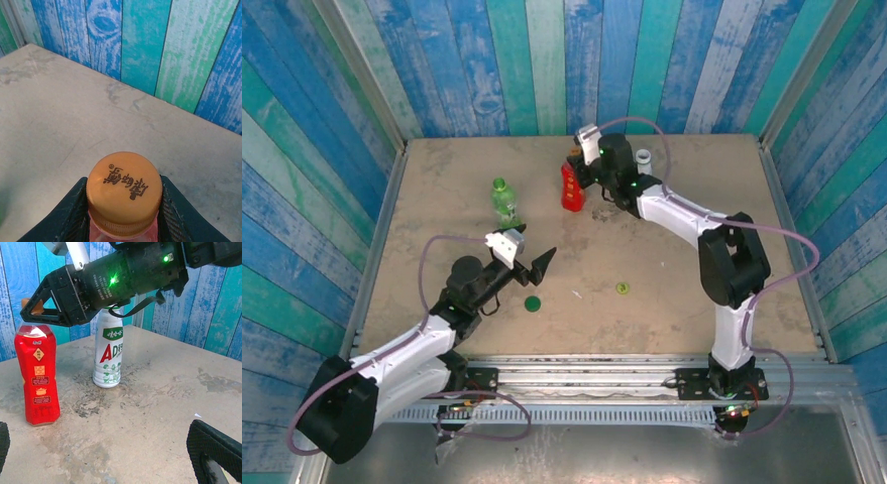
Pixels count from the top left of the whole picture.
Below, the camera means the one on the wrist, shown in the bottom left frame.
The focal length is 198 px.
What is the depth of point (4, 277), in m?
0.513
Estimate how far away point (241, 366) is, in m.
0.577
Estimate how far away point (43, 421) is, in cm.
35.0
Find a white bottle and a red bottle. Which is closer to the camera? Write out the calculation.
White bottle: pixel (110, 350), depth ≈ 41.4 cm
Red bottle: pixel (37, 375), depth ≈ 30.4 cm
Comparison: 30.4 < 41.4
Closer to the camera: red bottle
